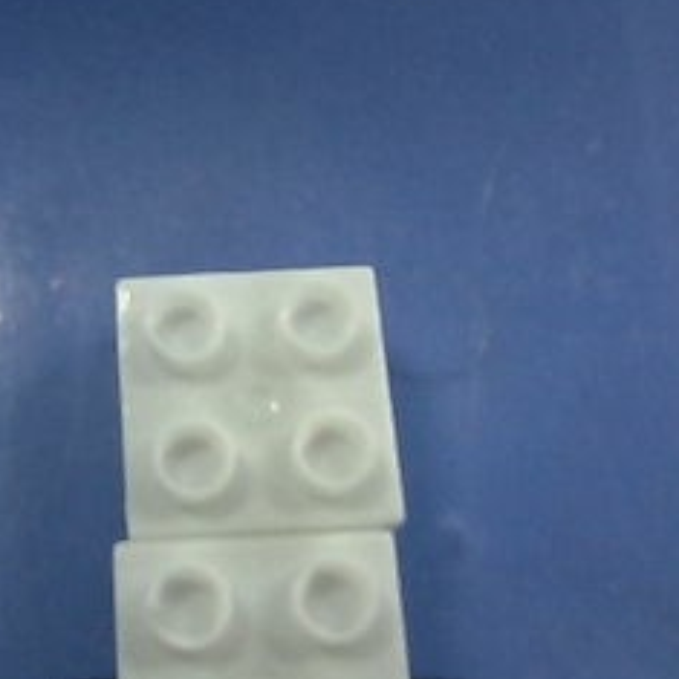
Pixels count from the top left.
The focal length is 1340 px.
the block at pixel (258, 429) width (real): 3.2 cm.
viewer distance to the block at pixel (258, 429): 15.8 cm.
